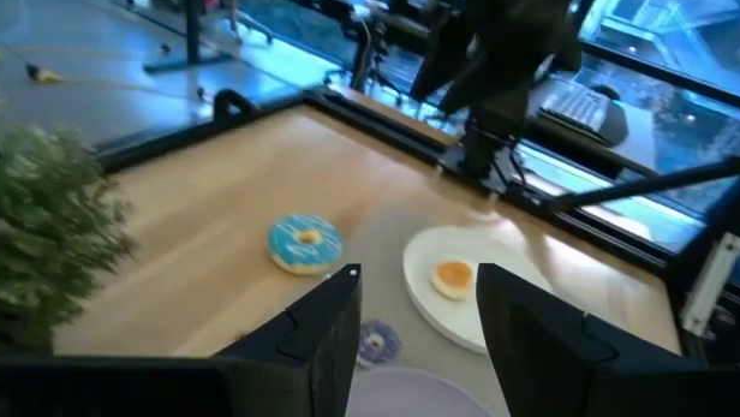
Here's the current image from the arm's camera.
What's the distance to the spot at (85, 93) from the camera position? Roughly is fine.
Roughly 92 inches.

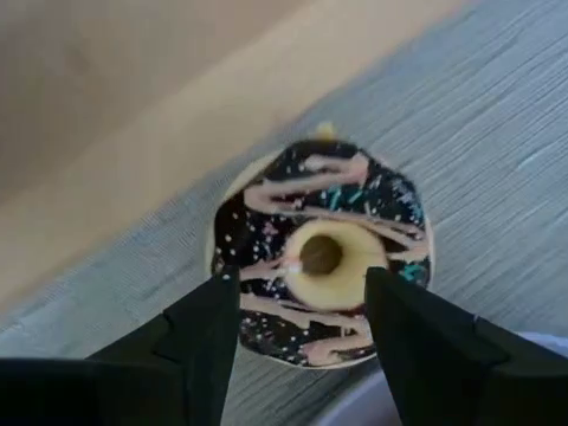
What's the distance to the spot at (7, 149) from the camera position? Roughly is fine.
Roughly 5 inches.

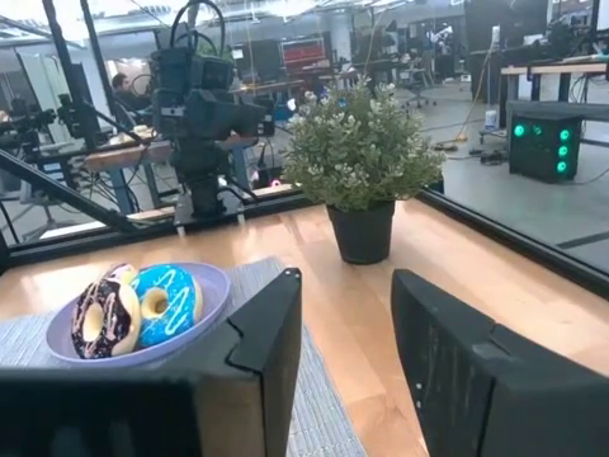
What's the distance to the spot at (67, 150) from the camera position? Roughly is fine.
Roughly 76 inches.

